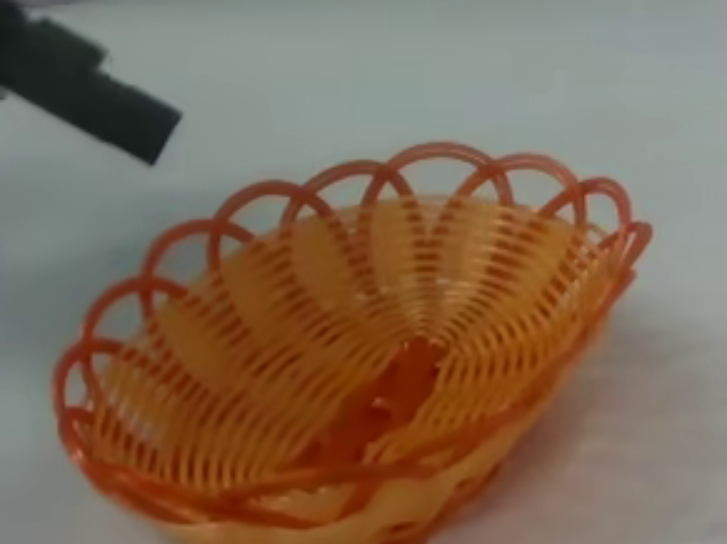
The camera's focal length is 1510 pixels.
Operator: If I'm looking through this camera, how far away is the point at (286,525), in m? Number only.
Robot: 0.301
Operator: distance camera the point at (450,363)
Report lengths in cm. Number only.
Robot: 38.7
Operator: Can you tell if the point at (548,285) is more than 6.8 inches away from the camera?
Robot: yes
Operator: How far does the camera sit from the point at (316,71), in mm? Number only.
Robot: 666
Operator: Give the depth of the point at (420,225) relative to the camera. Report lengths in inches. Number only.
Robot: 16.1
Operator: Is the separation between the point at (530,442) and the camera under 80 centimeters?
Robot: yes
